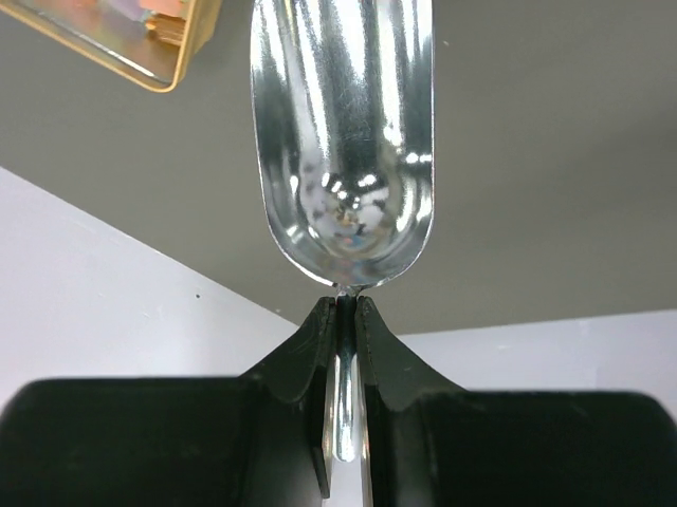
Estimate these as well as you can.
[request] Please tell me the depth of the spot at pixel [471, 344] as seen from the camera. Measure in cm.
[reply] Close to 69.1 centimetres.
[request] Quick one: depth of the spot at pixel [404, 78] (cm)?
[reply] About 11.9 centimetres from the camera.
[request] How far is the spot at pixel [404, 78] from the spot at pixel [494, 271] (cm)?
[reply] 38.8 centimetres or so.
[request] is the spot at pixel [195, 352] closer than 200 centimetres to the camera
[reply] Yes.
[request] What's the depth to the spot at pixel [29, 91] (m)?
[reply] About 0.392 metres from the camera.
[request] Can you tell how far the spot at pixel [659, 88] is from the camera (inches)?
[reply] Roughly 9.6 inches from the viewpoint.
